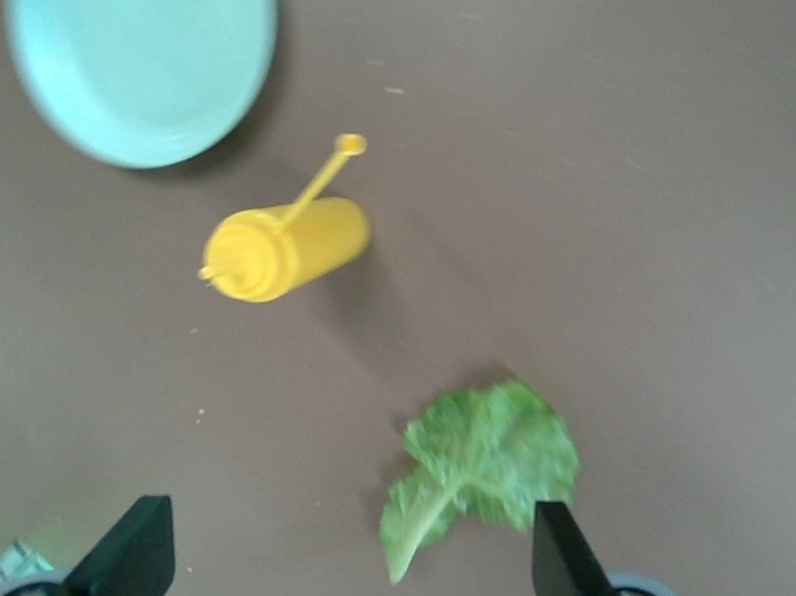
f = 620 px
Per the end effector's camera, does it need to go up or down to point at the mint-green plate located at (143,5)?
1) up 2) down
1
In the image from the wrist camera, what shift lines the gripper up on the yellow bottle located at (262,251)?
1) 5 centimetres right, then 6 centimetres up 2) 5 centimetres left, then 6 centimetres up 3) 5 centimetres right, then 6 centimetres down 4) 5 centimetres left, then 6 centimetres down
2
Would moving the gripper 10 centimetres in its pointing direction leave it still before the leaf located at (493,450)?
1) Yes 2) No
1
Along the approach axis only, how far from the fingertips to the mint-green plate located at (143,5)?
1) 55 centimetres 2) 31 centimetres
2
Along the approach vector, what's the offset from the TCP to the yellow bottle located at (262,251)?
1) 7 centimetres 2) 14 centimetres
2
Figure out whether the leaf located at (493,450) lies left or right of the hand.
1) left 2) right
2
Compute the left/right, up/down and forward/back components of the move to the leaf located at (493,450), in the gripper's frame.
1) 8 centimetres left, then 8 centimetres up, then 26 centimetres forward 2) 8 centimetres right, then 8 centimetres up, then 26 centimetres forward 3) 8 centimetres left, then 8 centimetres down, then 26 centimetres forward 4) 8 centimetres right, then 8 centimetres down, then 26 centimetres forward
4
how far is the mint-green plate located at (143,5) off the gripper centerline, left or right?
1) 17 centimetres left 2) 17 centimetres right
1
